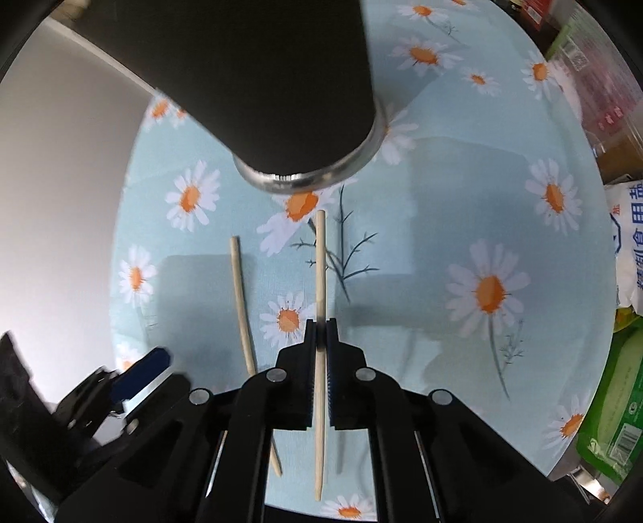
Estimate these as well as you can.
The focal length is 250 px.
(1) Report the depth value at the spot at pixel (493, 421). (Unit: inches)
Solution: 5
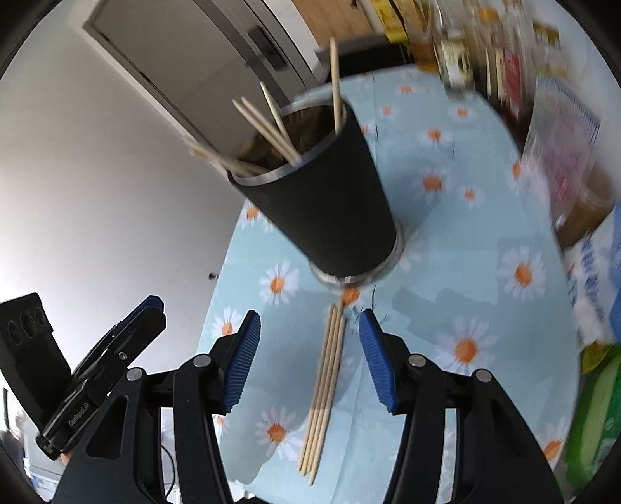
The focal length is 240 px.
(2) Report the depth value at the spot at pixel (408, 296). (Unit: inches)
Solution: 9
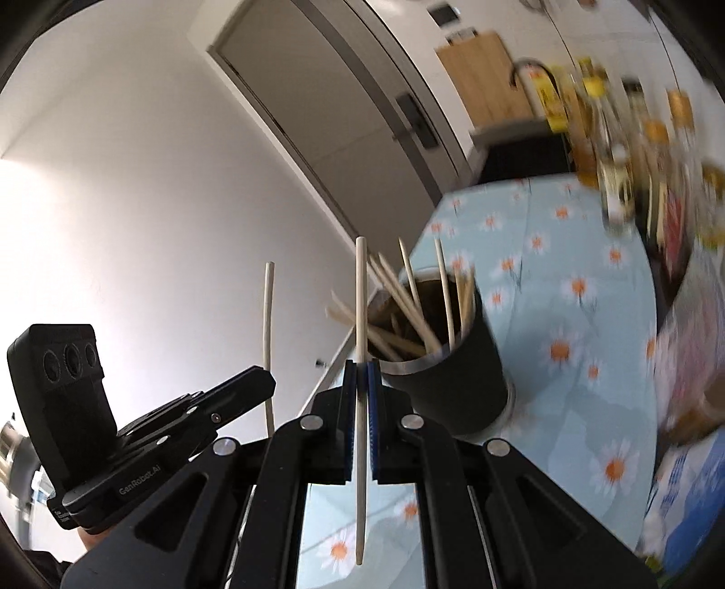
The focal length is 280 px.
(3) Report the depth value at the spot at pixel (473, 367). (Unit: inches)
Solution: 7
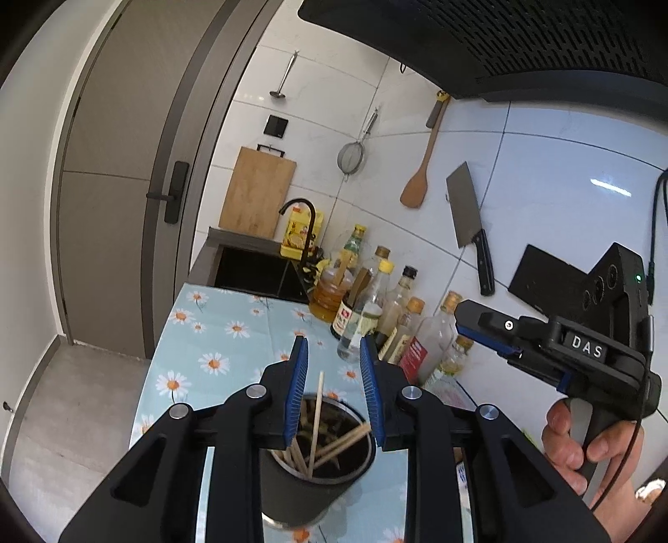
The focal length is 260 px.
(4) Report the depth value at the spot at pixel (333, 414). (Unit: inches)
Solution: 10
